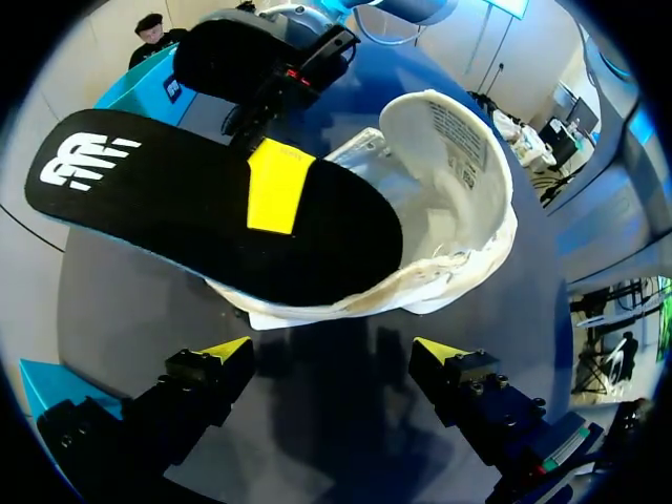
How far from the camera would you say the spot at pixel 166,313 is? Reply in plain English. The spot at pixel 166,313 is at a depth of 0.187 m.
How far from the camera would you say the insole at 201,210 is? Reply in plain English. The insole at 201,210 is at a depth of 0.077 m.
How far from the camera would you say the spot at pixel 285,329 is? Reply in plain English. The spot at pixel 285,329 is at a depth of 0.190 m.
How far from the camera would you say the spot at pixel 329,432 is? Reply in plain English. The spot at pixel 329,432 is at a depth of 0.158 m.
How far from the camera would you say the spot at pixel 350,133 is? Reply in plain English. The spot at pixel 350,133 is at a depth of 0.273 m.
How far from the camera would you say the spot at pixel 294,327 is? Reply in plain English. The spot at pixel 294,327 is at a depth of 0.191 m.
